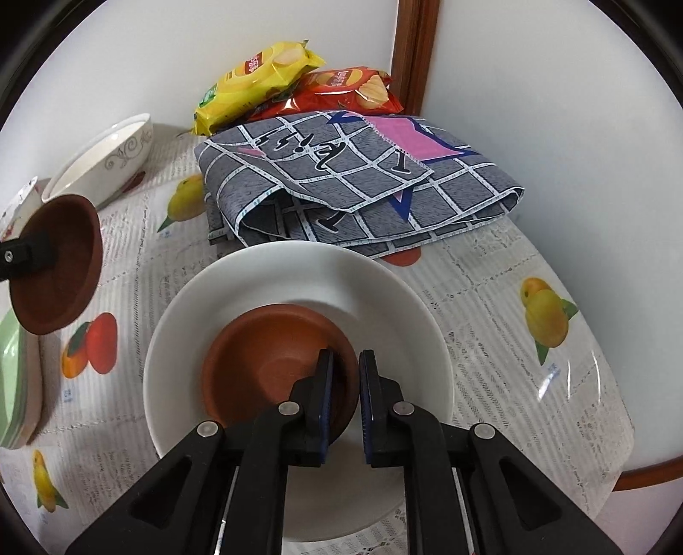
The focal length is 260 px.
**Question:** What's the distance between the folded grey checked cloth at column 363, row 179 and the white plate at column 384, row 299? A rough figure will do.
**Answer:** About 12 centimeters, straight-line.

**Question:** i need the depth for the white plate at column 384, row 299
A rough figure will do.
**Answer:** About 11 centimeters from the camera.

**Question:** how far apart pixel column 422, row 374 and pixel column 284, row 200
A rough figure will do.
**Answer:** Estimated: 15 centimeters.

